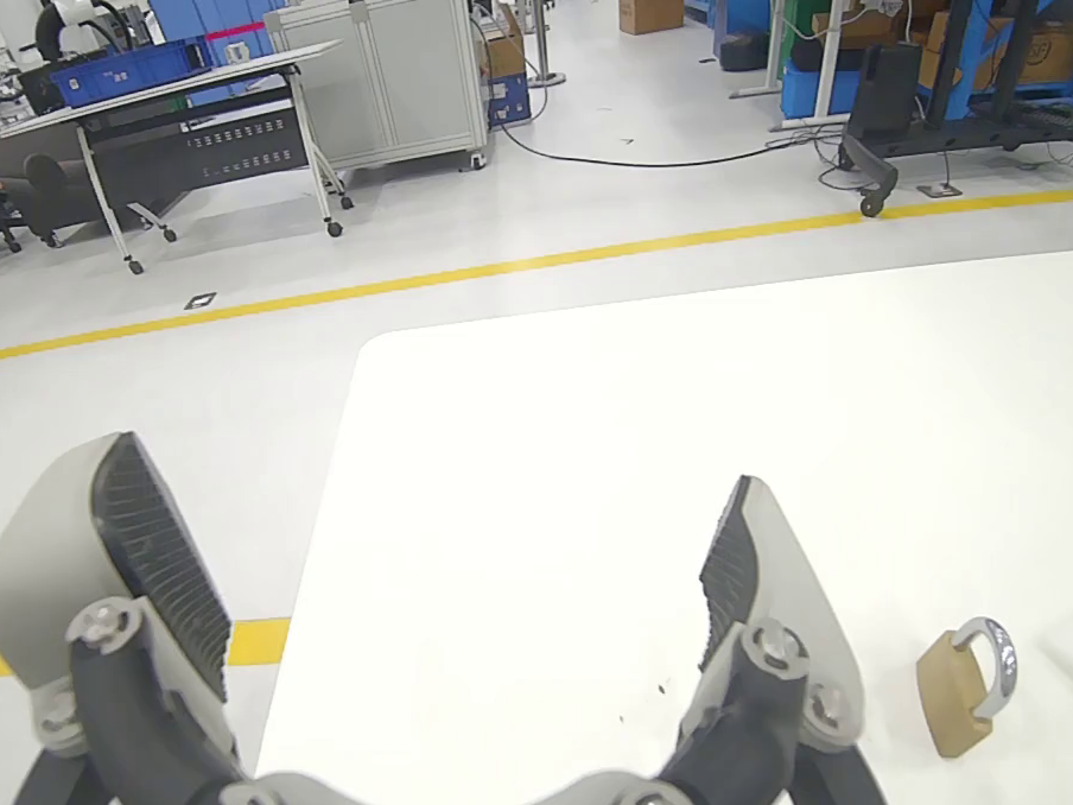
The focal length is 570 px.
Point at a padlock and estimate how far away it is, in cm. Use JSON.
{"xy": [963, 689], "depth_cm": 22.3}
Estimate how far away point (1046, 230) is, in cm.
171.6
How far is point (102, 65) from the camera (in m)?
2.318
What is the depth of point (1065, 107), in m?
2.139
